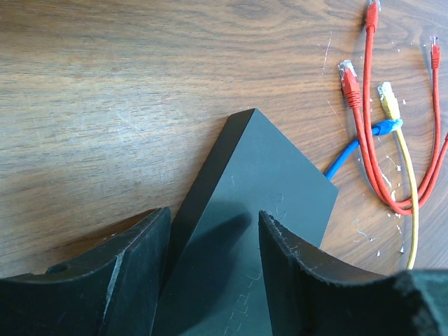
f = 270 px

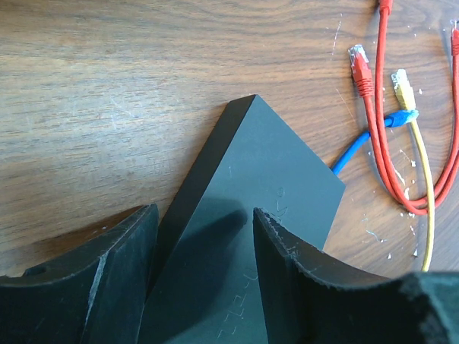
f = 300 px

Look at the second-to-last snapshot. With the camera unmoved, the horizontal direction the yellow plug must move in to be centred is left.
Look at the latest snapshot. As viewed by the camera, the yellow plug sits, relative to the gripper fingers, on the right.
